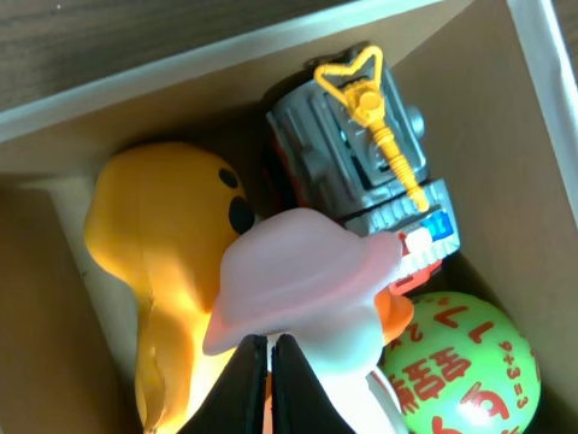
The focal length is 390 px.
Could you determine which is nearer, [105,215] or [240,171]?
[105,215]

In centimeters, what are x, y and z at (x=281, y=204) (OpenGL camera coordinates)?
(-0.4, 0.6, -17.3)

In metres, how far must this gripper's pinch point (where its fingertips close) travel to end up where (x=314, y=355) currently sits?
0.01

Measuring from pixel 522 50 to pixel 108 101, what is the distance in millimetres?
121

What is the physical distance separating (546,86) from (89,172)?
182 millimetres

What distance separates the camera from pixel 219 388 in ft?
0.22

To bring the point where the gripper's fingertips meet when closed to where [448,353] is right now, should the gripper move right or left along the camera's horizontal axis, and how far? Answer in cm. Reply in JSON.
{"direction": "right", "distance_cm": 6.7}

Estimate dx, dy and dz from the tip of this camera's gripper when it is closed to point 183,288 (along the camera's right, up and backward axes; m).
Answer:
(-0.027, 0.011, -0.029)

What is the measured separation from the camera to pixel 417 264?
13.8 cm

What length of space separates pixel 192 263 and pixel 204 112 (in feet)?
0.19

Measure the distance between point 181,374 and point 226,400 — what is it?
61 millimetres

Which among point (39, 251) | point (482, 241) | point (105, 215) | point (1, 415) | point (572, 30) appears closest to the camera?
point (1, 415)

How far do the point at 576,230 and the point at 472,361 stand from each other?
0.188ft

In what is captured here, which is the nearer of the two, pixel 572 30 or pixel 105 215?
pixel 105 215

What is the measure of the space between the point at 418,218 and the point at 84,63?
17.3 cm

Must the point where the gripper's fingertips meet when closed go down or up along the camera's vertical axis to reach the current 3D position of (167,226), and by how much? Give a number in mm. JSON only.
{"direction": "up", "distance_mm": 31}

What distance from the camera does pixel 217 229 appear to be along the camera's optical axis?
0.13m

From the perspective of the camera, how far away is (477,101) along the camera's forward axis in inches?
5.79

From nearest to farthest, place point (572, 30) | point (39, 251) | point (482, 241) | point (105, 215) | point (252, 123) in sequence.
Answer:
point (105, 215) → point (39, 251) → point (482, 241) → point (252, 123) → point (572, 30)

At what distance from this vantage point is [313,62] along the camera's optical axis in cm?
13.2

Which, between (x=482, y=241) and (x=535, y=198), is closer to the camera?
(x=535, y=198)

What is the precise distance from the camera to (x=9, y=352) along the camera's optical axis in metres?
0.11

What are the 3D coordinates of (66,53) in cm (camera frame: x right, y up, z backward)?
(-11.0, 8.1, -18.6)

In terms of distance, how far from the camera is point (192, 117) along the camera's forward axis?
14.8cm

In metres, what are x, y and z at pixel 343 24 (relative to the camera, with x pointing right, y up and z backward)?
(0.016, 0.055, -0.113)

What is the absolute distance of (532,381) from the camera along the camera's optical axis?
150mm

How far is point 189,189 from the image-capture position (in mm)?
133
